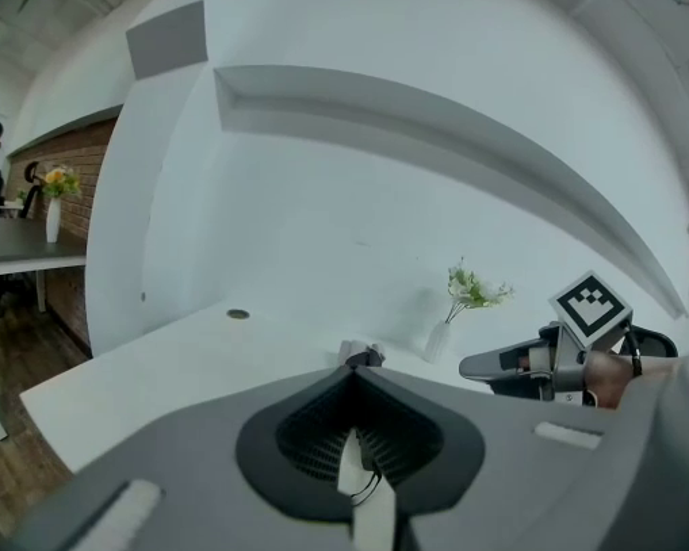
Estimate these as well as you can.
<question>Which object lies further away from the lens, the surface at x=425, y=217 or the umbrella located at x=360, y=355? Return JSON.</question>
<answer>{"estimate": "surface at x=425, y=217"}</answer>
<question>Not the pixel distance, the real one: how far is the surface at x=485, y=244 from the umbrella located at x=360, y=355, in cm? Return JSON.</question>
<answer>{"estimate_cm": 55.5}</answer>
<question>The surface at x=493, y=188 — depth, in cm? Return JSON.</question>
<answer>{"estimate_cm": 57.3}</answer>
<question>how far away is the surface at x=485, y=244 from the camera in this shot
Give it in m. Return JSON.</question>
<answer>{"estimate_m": 0.598}</answer>
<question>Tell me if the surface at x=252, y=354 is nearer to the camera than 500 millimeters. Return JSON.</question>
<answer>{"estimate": true}</answer>
